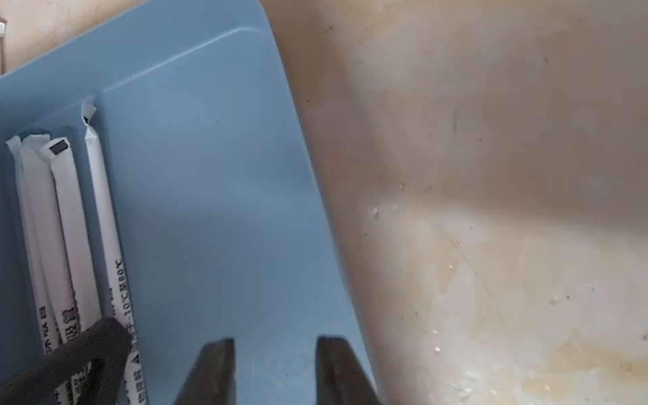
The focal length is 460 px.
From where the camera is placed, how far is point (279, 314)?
0.205 m

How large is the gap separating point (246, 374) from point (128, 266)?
0.074 metres

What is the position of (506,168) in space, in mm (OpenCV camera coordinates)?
(69, -14, 186)

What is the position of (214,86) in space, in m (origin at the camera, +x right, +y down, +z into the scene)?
(-0.052, -0.051, 0.205)

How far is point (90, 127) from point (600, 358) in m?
0.234

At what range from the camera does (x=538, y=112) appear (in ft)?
0.599

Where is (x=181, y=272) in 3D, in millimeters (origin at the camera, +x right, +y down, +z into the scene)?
(-68, 29, 215)

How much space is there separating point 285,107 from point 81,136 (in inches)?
4.46

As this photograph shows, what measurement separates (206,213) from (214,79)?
5.9cm

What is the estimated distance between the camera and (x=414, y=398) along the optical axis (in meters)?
0.198

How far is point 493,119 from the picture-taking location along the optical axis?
18.6 centimetres

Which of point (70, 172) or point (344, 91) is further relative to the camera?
point (70, 172)

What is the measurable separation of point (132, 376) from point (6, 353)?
69 millimetres

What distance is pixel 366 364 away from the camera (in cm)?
19.9

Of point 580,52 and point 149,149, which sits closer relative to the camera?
point 580,52

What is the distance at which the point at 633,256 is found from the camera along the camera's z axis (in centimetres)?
18.1

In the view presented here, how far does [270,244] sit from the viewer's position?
0.204m

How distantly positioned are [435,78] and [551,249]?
0.240ft

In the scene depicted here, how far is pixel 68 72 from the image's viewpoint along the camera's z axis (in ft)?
0.632

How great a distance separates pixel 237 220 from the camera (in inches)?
8.14

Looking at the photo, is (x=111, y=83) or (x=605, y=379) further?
(x=111, y=83)
